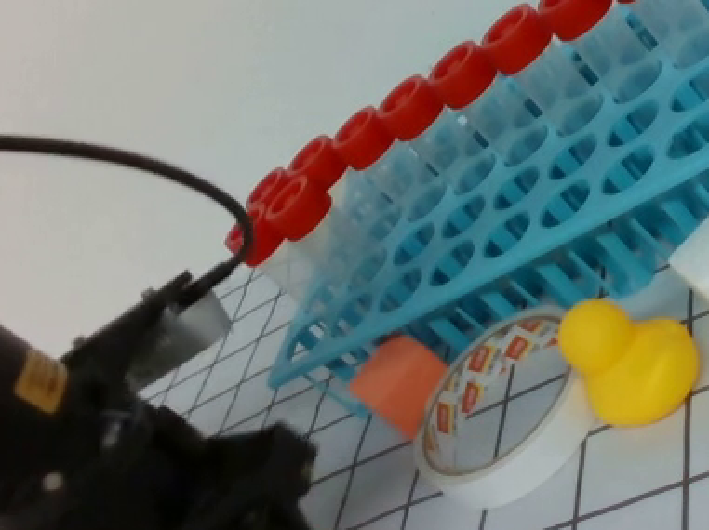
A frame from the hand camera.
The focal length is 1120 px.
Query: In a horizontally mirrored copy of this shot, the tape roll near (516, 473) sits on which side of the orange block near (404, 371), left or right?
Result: Left.
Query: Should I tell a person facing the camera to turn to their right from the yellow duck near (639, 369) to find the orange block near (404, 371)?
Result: Yes.
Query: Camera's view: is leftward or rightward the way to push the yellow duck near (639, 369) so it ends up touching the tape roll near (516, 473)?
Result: Leftward.
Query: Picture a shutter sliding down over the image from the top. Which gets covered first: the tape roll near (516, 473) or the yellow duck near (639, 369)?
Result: The yellow duck.
